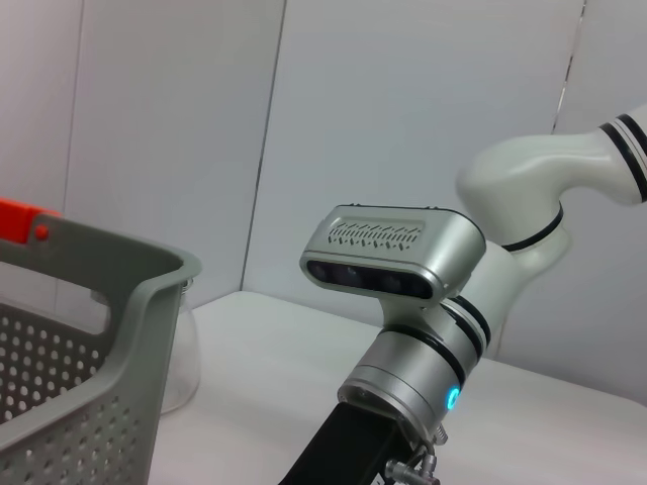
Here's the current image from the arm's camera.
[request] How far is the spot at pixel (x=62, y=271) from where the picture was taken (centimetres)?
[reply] 37.1
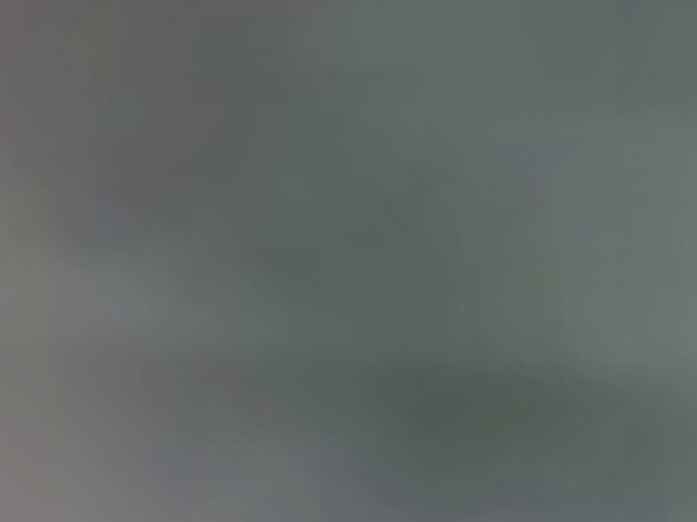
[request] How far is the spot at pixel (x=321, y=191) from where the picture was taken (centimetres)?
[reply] 22.0
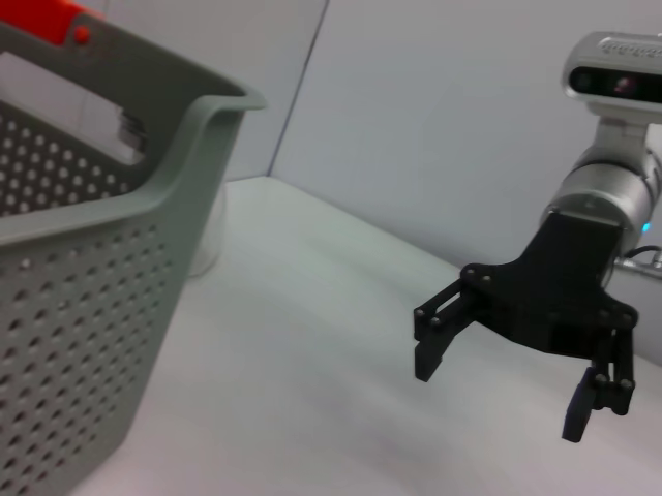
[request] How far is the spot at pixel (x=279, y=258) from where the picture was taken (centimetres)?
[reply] 63.2
